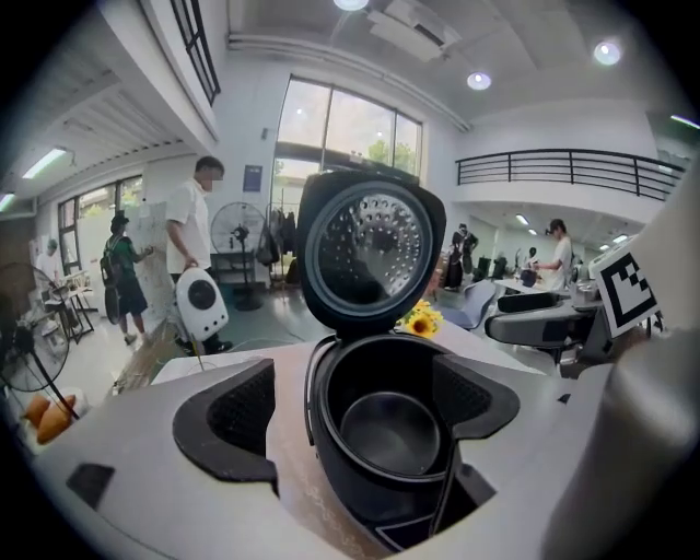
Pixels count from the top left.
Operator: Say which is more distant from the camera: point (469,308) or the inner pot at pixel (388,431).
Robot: Point (469,308).
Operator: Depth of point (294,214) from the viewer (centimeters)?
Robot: 266.8cm.
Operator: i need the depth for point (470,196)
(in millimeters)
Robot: 3708mm.
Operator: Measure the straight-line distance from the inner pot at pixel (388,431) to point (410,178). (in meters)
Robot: 4.765m.
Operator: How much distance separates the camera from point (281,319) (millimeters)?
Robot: 1953mm.
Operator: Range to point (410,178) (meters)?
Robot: 3.790m.
